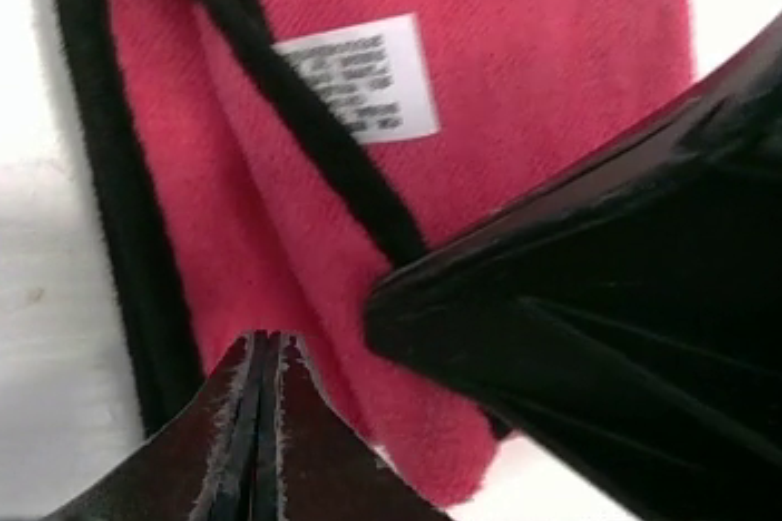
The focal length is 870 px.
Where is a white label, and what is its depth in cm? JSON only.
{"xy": [366, 72], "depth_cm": 17.7}
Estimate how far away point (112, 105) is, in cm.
16.7
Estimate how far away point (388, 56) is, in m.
0.180
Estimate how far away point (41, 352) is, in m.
0.169
